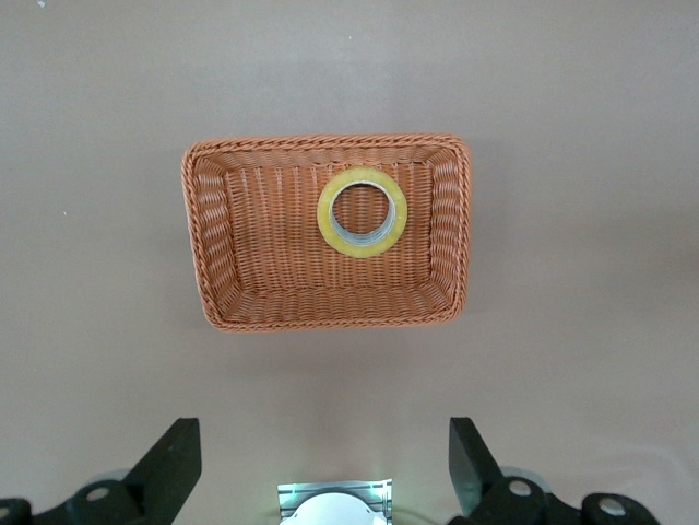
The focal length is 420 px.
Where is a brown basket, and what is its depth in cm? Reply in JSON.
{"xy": [270, 273], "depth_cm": 59.3}
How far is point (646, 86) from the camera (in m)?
0.55
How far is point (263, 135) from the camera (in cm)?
54.4
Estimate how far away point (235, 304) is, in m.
0.57
